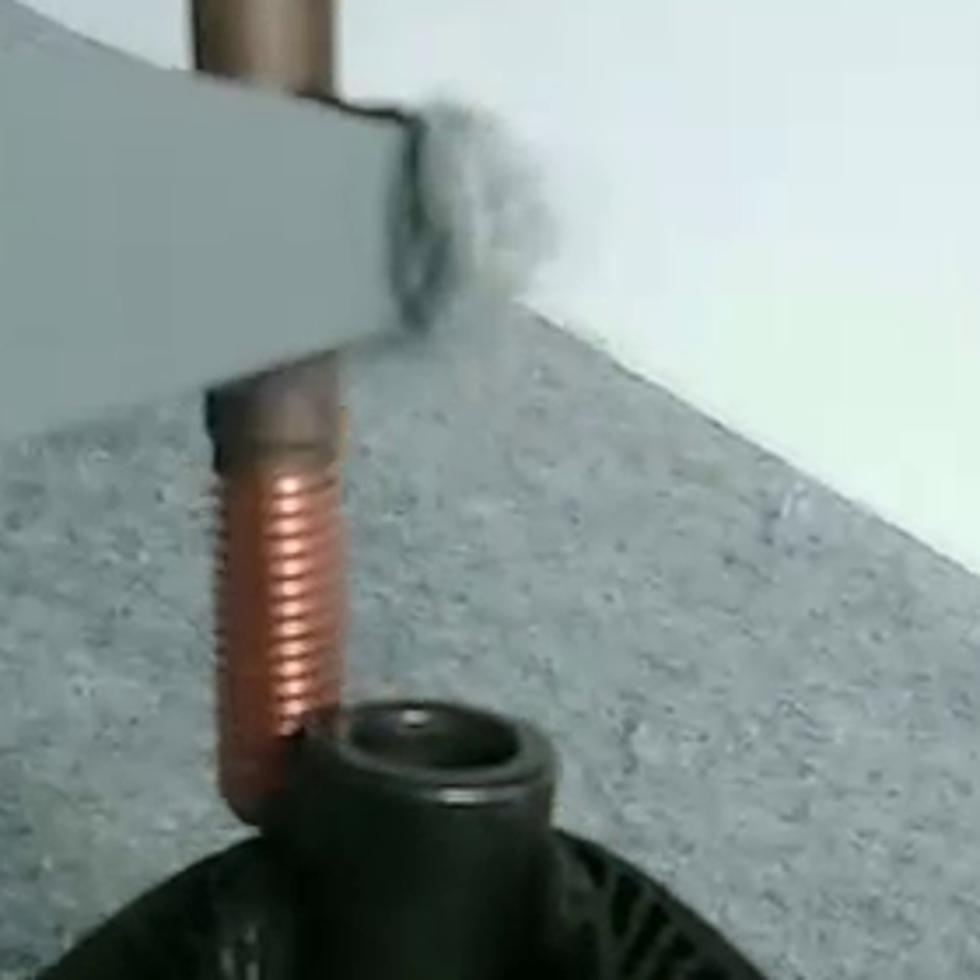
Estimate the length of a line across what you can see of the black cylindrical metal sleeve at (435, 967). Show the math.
Real size ≈ 1.7 cm
Edges: (291, 963), (525, 971)
Size in the image = sqrt((525 - 291)^2 + (971 - 963)^2) = 234 px
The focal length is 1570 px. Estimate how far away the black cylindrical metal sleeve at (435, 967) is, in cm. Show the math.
Depth = focal length * real size / size in the image = 1570 * 1.7 / 234 = 11.4 cm
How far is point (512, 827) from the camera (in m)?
0.113
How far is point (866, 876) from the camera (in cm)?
33.1
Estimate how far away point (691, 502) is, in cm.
42.6
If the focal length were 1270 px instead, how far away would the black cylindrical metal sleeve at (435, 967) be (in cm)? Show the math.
Depth = focal length * real size / size in the image = 1270 * 1.7 / 234 = 9.2 cm
